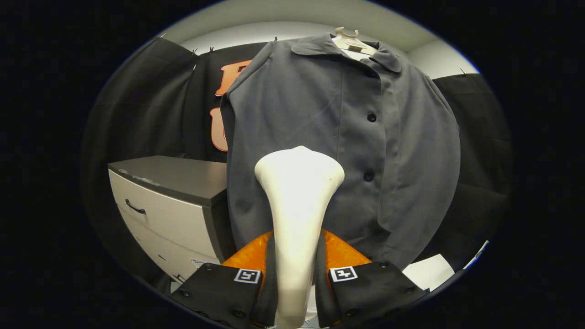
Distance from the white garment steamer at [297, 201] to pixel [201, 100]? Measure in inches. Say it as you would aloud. Forty-six inches
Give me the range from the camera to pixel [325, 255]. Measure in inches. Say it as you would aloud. Four inches
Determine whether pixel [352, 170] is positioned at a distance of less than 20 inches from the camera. Yes
